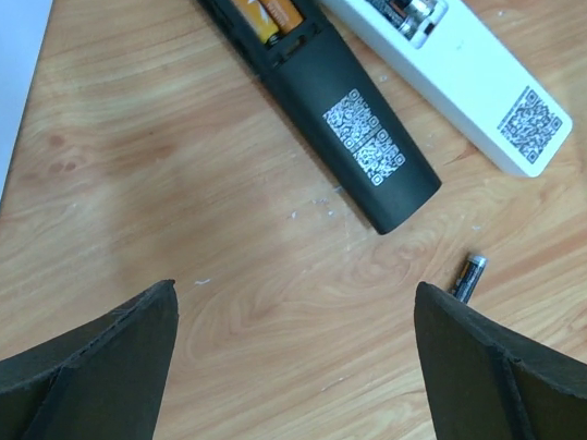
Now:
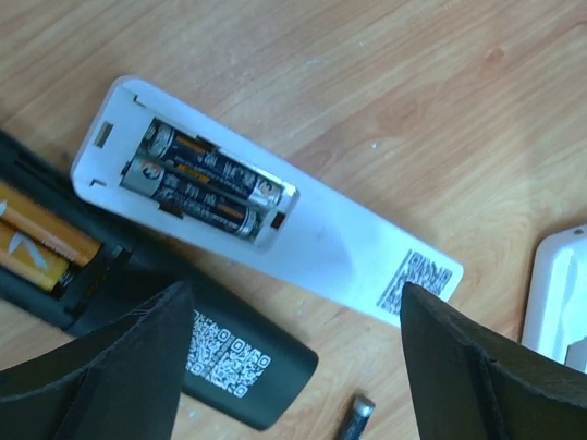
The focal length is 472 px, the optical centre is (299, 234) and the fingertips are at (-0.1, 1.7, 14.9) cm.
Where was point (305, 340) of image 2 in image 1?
[432, 166]
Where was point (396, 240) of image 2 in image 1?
[518, 72]
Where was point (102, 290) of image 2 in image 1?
[297, 54]
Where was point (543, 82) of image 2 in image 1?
out of view
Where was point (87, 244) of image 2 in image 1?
[295, 14]
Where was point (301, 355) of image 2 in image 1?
[427, 174]
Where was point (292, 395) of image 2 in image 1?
[415, 207]
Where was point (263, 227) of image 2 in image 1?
[418, 30]
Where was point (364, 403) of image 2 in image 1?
[479, 256]
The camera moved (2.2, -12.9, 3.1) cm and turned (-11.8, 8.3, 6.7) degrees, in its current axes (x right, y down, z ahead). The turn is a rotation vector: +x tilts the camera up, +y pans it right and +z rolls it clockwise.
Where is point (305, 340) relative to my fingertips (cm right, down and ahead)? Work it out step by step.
Same point in image 1: (432, 166)
Lens distortion: small
Corrected for the turn = (432, 166) rotated by (11.8, -8.3, -6.7) degrees = (351, 54)
Disparity in y = 54 - 340 = -286 px
Pixels from centre = 54 - 234 = -180 px
Depth = (focal length * move down - pixels from centre * move ahead) / disparity = (472 * (-12.9) - (-180) * 3.1) / (-286) = (-6088.8 - (-558)) / (-286) = -5530.8 / (-286) = 19.3 cm
Right of the camera = (x - centre x) * depth / focal length = (305 - 299) * 19.3 / 472 = 0.2 cm
Down from the camera = (y - centre y) * depth / focal length = (340 - 234) * 19.3 / 472 = 4.3 cm
From the fingertips = (right, down, depth) - fingertips = (0.2, 4.3, 19.3) - (-0.1, 1.7, 14.9) = (0.3, 2.6, 4.4) cm
Would the fingertips close on that exact spot? no
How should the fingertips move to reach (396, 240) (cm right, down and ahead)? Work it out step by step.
Same point in image 1: (518, 72)
Lens distortion: small
Corrected for the turn = (518, 72) rotated by (11.8, -8.3, -6.7) degrees = (430, -57)
Disparity in y = -57 - 240 = -297 px
Pixels from centre = -57 - 234 = -291 px
Depth = (focal length * move down - pixels from centre * move ahead) / disparity = (472 * (-12.9) - (-291) * 3.1) / (-297) = (-6088.8 - (-902.1)) / (-297) = -5186.7 / (-297) = 17.5 cm
Right of the camera = (x - centre x) * depth / focal length = (396 - 299) * 17.5 / 472 = 3.6 cm
Down from the camera = (y - centre y) * depth / focal length = (240 - 234) * 17.5 / 472 = 0.2 cm
From the fingertips = (right, down, depth) - fingertips = (3.6, 0.2, 17.5) - (-0.1, 1.7, 14.9) = (3.7, -1.5, 2.6) cm
Would the fingertips close on that exact spot? no
